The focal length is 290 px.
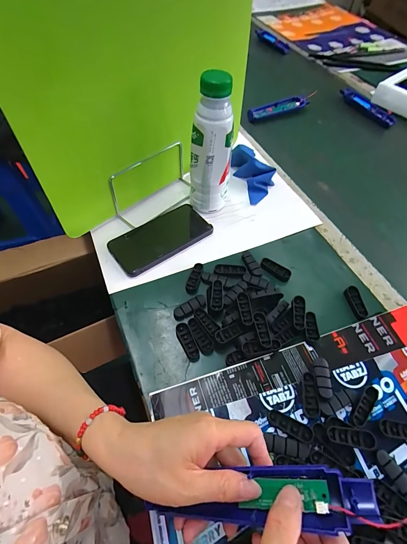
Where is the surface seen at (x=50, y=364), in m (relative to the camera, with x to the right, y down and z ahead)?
(-0.163, 0.098, 0.305)

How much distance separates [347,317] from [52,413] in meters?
0.365

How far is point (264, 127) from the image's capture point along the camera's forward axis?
0.692 metres

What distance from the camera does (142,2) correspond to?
17.9 centimetres

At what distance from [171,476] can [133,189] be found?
403 mm

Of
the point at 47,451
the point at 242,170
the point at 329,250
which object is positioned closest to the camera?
the point at 47,451

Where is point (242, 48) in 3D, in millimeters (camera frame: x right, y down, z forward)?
(59, -337, 433)

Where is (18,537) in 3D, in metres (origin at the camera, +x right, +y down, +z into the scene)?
(-0.115, 0.165, 0.178)

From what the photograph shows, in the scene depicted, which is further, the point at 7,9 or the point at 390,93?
the point at 390,93

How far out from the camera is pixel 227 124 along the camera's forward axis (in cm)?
38.4

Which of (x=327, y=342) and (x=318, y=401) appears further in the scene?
(x=327, y=342)

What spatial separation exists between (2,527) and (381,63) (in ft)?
4.284

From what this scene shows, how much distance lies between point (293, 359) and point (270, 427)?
0.085m

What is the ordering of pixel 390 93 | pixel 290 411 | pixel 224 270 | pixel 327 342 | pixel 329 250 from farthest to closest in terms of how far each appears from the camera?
pixel 390 93
pixel 329 250
pixel 224 270
pixel 327 342
pixel 290 411

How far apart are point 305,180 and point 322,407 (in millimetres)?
442

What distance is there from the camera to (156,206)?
50.1cm

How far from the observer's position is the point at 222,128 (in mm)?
381

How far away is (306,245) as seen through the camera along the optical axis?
1.548 ft

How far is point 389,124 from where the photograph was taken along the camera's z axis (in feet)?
2.304

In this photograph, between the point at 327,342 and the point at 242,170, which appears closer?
the point at 327,342

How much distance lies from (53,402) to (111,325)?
0.631 m

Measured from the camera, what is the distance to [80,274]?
1.107m

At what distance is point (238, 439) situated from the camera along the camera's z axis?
23.2 cm
